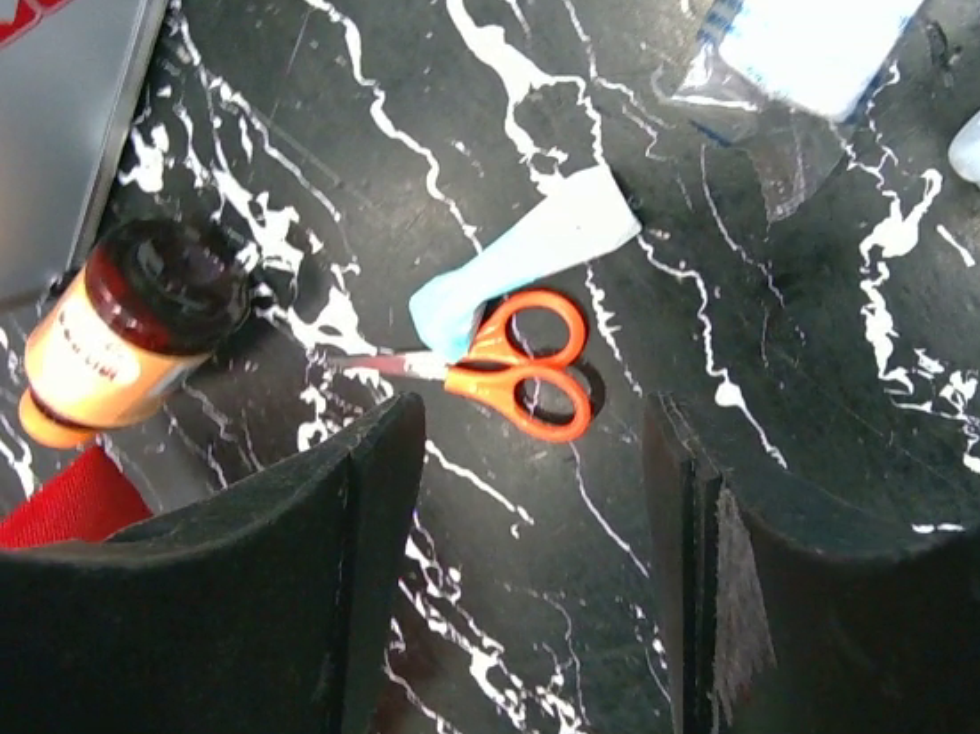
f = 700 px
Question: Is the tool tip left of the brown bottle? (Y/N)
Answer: N.

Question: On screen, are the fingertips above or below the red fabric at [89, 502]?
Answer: Above.

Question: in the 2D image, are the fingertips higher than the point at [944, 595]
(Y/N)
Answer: Y.

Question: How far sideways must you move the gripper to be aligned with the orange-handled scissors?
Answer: 1.3 cm left.

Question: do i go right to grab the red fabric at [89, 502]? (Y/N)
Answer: N.

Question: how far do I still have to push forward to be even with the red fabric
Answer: 2.4 cm.

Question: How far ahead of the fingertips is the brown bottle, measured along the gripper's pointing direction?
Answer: 5.4 cm.

